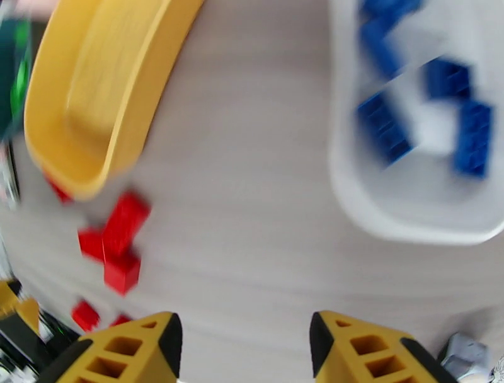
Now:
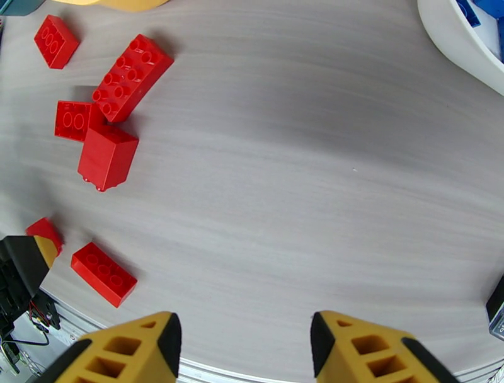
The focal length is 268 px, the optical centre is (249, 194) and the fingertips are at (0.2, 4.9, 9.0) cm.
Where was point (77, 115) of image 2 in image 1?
[94, 243]
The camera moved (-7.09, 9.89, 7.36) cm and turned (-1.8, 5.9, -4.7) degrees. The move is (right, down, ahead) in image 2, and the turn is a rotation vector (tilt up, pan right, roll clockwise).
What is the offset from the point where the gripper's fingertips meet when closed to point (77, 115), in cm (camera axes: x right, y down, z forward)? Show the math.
Match in image 1: (94, 243)
Lens distortion: too large to triangulate
Depth ~ 17.3 cm
Right of the camera ~ -14.1 cm
Down from the camera ~ -6.4 cm
Offset = (right, down, depth) - fingertips = (-14.1, -6.4, 17.3) - (0.2, 4.9, 9.0) = (-14.3, -11.3, 8.3) cm
Between the fingers? no
